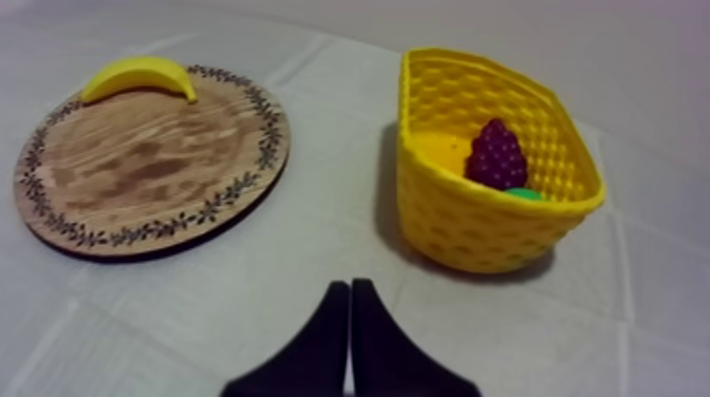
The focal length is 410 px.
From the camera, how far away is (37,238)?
27.6 centimetres

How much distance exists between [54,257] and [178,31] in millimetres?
440

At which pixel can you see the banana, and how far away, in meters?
(137,77), 0.425 meters

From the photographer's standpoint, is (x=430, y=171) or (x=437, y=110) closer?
(x=430, y=171)

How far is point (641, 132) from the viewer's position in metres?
0.562

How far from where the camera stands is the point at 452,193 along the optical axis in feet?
0.872

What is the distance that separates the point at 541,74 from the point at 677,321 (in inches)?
16.10

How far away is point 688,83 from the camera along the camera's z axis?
0.489m

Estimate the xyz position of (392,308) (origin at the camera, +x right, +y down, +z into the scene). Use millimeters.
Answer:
(20, 82, 304)

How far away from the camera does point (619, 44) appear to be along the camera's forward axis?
503 mm

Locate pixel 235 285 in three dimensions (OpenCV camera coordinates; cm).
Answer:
(-9.8, 6.4, 29.3)

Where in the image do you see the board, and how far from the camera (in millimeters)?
(148, 169), 356 millimeters

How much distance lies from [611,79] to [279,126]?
1.636 feet

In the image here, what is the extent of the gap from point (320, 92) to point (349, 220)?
21.0 cm

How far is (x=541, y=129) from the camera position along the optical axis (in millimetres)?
415

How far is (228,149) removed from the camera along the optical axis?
1.279 ft

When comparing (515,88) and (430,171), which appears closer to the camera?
(430,171)

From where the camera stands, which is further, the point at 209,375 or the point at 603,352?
the point at 603,352

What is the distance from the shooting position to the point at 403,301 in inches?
12.19

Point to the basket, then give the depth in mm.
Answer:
(477, 227), 282 mm
